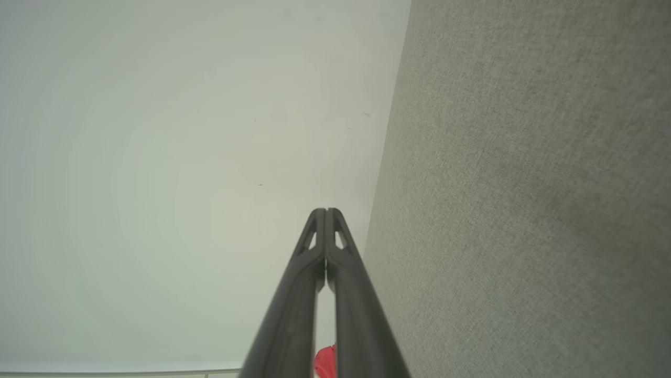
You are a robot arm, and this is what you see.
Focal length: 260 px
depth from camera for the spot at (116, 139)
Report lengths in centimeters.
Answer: 54.8 centimeters
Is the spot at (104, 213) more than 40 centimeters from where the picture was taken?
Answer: yes
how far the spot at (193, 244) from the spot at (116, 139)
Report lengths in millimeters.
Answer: 324 millimeters
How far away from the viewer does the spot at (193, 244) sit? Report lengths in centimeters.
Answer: 71.9 centimeters
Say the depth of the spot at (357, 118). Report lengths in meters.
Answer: 0.550 meters
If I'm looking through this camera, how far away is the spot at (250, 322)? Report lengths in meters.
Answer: 0.902 meters
